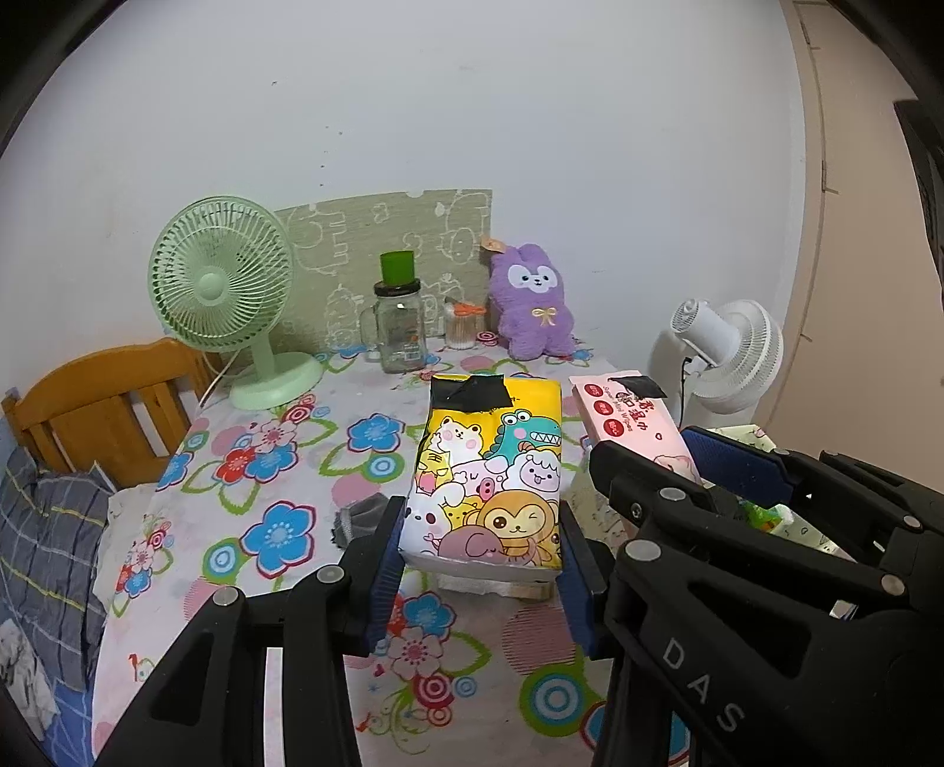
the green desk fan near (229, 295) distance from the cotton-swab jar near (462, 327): 0.390 meters
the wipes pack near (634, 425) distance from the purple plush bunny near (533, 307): 0.488 meters
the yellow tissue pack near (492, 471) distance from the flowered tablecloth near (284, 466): 0.366 meters
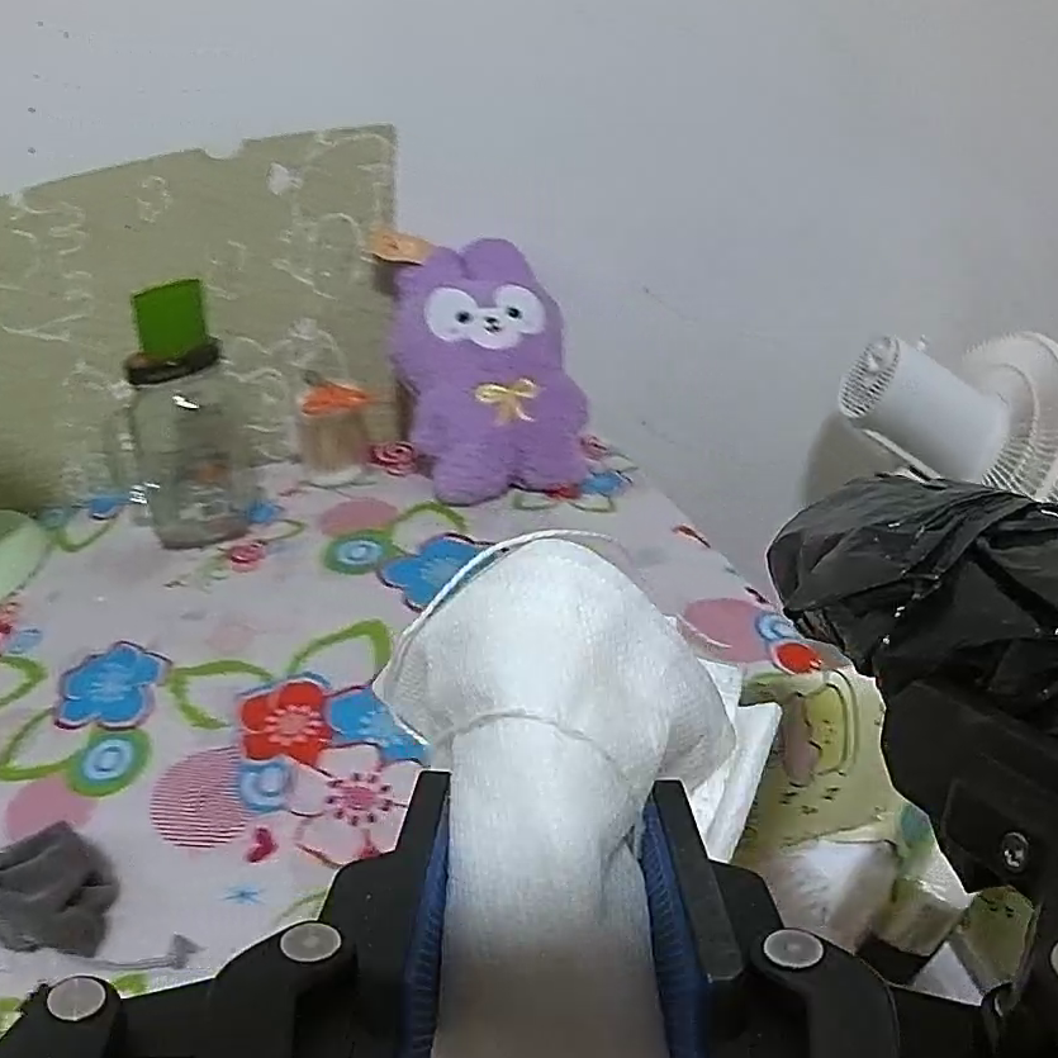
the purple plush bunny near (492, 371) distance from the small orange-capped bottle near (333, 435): 0.137 meters
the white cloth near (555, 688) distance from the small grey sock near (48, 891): 0.257 meters
